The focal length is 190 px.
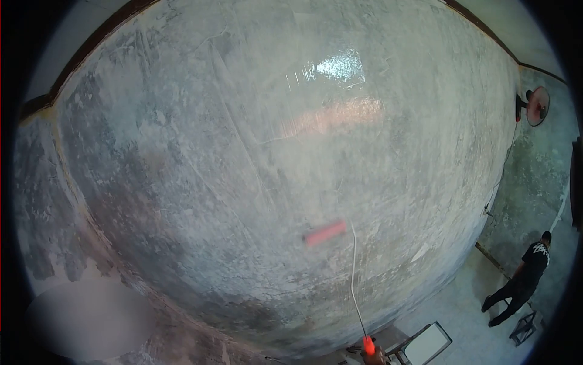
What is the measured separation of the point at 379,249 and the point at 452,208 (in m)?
0.470

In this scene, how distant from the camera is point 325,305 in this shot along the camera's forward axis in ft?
2.244

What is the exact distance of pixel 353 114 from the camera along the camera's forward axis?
35.5 cm

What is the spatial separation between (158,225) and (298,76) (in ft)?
1.440

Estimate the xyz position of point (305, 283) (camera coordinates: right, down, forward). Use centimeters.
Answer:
(2.2, 33.2, 56.1)

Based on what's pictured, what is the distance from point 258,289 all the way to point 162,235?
0.337 meters

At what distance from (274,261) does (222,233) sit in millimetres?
169

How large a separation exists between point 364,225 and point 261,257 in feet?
0.975

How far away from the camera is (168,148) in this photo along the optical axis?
28.4cm

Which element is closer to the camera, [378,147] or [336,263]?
[378,147]

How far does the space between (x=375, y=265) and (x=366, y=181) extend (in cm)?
40.5

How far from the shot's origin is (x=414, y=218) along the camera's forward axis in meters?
0.572

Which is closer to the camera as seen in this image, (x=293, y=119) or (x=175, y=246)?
(x=293, y=119)

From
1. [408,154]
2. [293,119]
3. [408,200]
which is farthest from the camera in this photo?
[408,200]

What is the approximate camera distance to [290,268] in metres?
0.506

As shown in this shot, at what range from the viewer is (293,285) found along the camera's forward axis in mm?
549

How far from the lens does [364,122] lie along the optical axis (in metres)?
0.368

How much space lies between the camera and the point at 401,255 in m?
0.673

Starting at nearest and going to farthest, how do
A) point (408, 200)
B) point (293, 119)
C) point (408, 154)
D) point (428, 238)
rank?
point (293, 119) < point (408, 154) < point (408, 200) < point (428, 238)

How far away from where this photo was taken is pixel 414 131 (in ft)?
1.346

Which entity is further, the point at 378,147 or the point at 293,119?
the point at 378,147

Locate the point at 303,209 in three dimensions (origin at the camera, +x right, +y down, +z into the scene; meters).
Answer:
(0.009, 0.058, 0.423)

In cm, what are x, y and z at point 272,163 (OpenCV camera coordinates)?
(-5.2, -3.9, 35.8)
